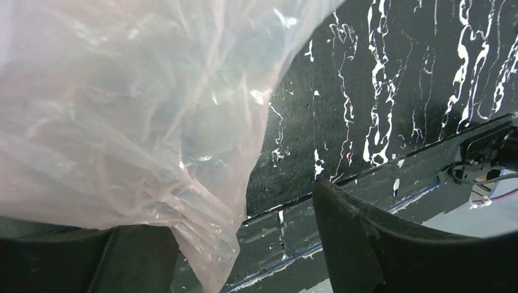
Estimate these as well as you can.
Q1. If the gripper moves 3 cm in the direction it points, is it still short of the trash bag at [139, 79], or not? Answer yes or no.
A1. Yes.

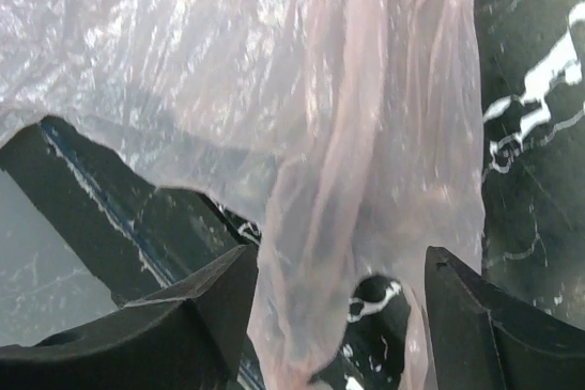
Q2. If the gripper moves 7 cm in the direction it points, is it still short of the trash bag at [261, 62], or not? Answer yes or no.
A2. Yes.

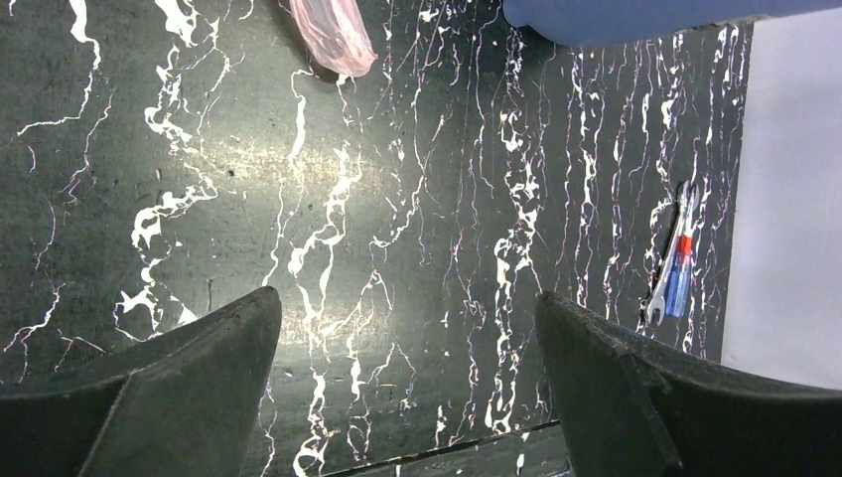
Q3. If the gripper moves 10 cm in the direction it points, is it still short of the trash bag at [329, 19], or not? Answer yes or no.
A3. Yes.

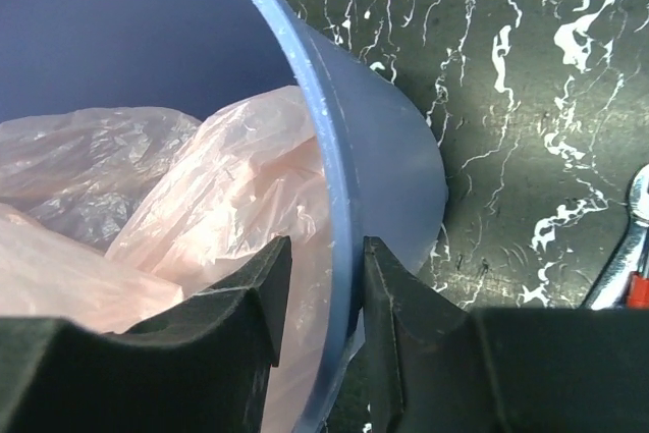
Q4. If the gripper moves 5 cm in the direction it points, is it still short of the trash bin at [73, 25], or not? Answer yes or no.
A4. Yes.

